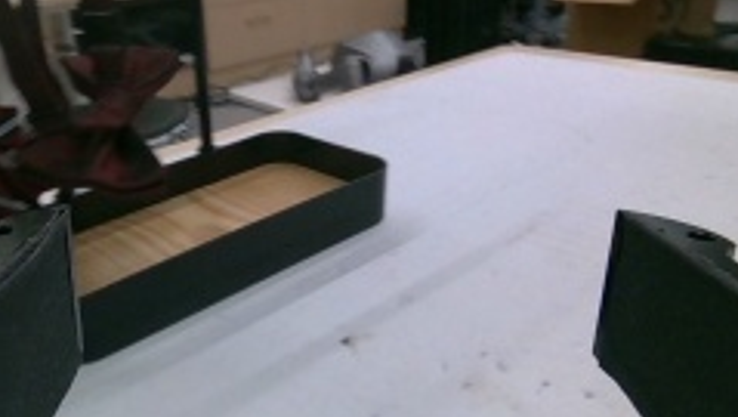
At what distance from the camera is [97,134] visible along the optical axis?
0.816ft

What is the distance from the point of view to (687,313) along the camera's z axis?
0.287 ft

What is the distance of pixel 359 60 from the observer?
2.54 metres

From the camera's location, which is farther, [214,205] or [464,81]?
[464,81]

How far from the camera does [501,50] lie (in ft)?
2.43

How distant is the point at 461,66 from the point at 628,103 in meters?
0.17

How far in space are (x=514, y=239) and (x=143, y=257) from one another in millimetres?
184

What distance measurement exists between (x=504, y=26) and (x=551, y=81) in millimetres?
3170

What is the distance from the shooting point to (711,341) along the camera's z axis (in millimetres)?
83

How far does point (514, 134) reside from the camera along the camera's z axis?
495 mm

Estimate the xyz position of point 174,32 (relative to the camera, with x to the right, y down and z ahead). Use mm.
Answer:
(-900, -814, 3002)

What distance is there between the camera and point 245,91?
2.93 meters

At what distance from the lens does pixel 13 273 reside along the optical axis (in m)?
0.07

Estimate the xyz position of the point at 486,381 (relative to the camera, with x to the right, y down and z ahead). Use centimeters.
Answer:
(4.1, 6.3, 25.1)

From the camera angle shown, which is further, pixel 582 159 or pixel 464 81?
pixel 464 81

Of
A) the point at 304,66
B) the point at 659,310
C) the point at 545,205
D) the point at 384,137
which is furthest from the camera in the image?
the point at 304,66

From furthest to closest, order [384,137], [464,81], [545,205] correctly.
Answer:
[464,81] > [384,137] > [545,205]

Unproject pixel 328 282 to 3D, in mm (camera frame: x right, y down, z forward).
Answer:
(-20, 34, 311)

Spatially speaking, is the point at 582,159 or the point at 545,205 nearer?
the point at 545,205

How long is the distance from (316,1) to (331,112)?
291.5 centimetres

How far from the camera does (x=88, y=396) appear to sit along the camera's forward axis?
0.23 meters

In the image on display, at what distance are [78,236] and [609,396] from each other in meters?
0.26

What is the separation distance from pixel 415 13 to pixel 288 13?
3.135 ft
